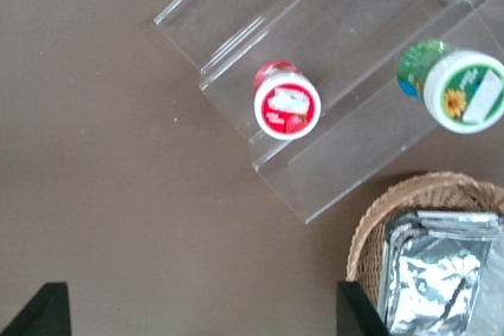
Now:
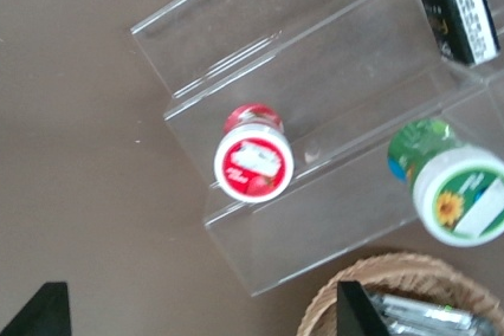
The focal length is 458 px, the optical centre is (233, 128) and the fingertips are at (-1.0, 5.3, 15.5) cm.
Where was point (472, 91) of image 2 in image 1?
[461, 13]
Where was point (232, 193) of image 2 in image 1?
[274, 134]
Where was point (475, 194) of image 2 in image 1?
[473, 87]
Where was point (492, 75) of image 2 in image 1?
out of view
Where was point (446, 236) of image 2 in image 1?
[457, 126]
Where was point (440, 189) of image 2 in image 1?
[444, 88]
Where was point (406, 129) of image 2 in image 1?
[409, 52]
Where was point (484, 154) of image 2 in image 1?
[474, 53]
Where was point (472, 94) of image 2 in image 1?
[462, 17]
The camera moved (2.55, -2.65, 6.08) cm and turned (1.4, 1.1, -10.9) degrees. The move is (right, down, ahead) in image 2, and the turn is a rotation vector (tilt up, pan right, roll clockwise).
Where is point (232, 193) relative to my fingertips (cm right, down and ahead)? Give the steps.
Match in image 1: (274, 134)
Lens distortion: small
With the camera's turn undone = (274, 134) rotated by (-1.4, -1.1, 10.9) degrees = (262, 152)
Shift in y = 152 - 193 = -41 px
Pixels from centre = 152 - 128 = 24 px
Depth = (focal length × move down - pixels from centre × move ahead) / shift = (458 × (-2.65) - 24 × 6.08) / (-41) = (-1213.7 - 145.92) / (-41) = -1359.62 / (-41) = 33.2 cm
Right of the camera = (x - centre x) × depth / focal length = (232 - 233) × 33.2 / 458 = -0.1 cm
Down from the camera = (y - centre y) × depth / focal length = (193 - 128) × 33.2 / 458 = 4.7 cm
Offset = (right, down, depth) - fingertips = (-0.1, 4.7, 33.2) - (-1.0, 5.3, 15.5) = (0.9, -0.6, 17.7) cm
Is that point where the fingertips would close? no
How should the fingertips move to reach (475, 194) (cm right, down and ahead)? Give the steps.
Match in image 1: (473, 87)
Lens distortion: small
With the camera's turn undone = (473, 87) rotated by (-1.4, -1.1, 10.9) degrees = (464, 143)
Shift in y = 143 - 194 = -51 px
Pixels from centre = 143 - 128 = 15 px
Depth = (focal length × move down - pixels from centre × move ahead) / shift = (458 × (-2.65) - 15 × 6.08) / (-51) = (-1213.7 - 91.2) / (-51) = -1304.9 / (-51) = 25.6 cm
Right of the camera = (x - centre x) × depth / focal length = (475 - 233) × 25.6 / 458 = 13.5 cm
Down from the camera = (y - centre y) × depth / focal length = (194 - 128) × 25.6 / 458 = 3.7 cm
Offset = (right, down, depth) - fingertips = (13.5, 3.7, 25.6) - (-1.0, 5.3, 15.5) = (14.5, -1.6, 10.1) cm
Is that point where the fingertips would close? no
